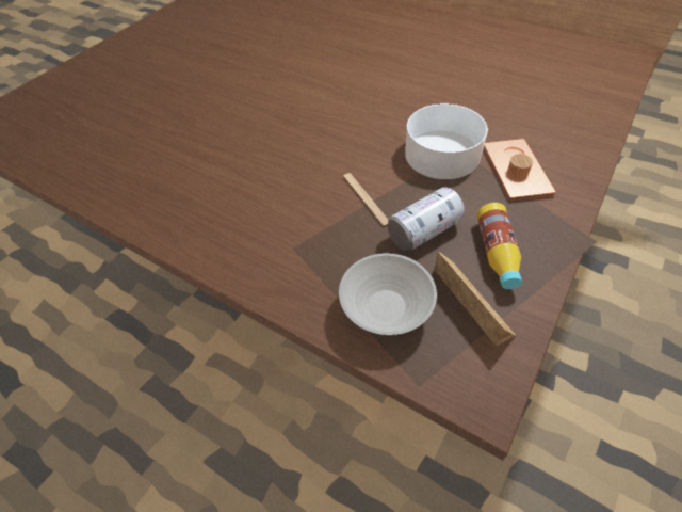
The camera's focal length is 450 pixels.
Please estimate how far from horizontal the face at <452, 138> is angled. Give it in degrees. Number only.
1

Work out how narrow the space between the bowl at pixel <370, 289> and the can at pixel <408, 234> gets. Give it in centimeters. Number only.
3.2

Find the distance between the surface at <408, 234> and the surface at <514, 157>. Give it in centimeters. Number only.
29.5

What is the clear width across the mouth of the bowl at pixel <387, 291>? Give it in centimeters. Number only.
13.6

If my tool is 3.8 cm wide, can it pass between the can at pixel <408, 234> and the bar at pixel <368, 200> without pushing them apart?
no

